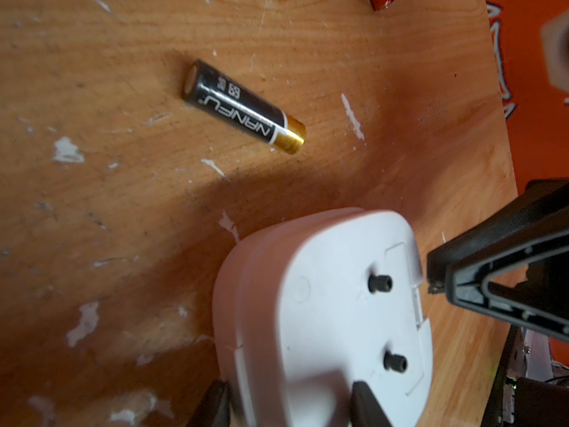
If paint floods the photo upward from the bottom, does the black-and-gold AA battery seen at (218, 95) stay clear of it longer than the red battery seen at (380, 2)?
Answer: no
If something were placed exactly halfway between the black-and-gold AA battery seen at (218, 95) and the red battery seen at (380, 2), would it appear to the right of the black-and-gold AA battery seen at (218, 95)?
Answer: yes
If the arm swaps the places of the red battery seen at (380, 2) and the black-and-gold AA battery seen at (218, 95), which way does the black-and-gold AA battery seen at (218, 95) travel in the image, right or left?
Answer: right
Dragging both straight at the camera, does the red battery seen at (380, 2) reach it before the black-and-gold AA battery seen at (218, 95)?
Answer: no
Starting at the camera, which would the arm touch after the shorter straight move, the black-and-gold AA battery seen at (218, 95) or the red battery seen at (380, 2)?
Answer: the black-and-gold AA battery
